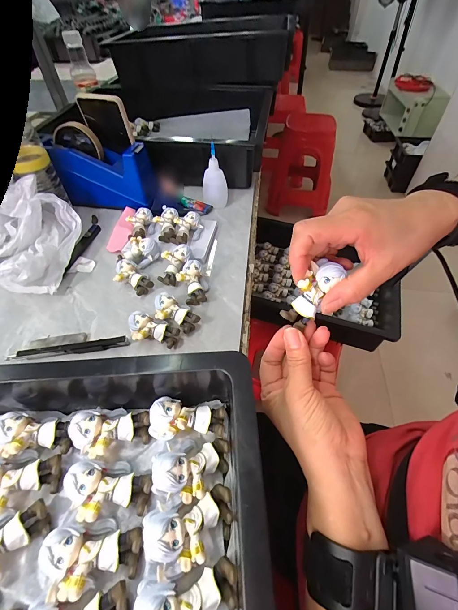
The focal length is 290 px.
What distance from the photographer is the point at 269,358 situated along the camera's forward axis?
10.74 inches

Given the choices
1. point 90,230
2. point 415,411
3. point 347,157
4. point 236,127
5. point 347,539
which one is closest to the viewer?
point 347,539

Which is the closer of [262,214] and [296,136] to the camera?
[296,136]

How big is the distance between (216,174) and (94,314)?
30.1 cm

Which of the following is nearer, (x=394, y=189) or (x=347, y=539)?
(x=347, y=539)

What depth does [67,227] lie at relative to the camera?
454 millimetres

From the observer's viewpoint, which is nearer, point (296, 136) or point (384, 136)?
point (296, 136)

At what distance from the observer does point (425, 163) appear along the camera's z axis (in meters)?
1.30

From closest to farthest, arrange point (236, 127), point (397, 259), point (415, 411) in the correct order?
point (397, 259), point (236, 127), point (415, 411)

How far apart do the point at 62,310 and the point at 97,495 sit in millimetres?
257

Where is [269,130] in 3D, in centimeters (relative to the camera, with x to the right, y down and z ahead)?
(23.1, -99.6, 163.9)

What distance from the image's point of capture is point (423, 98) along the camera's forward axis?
1.19 meters

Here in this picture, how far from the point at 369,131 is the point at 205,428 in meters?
1.80

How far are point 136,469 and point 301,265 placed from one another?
0.21 m

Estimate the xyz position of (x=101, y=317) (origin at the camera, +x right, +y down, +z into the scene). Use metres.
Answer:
(-0.164, 0.016, 0.373)

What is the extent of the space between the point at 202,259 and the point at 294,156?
1.15 metres

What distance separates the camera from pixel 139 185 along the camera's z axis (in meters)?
0.49

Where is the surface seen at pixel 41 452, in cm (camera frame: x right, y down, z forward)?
(-15.4, 12.2, 23.7)

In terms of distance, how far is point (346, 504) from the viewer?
0.19m

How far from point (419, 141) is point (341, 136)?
433mm

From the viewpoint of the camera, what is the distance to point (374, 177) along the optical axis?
1.56 metres

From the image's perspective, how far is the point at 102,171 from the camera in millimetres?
482

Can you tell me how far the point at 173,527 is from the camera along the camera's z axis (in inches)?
7.30
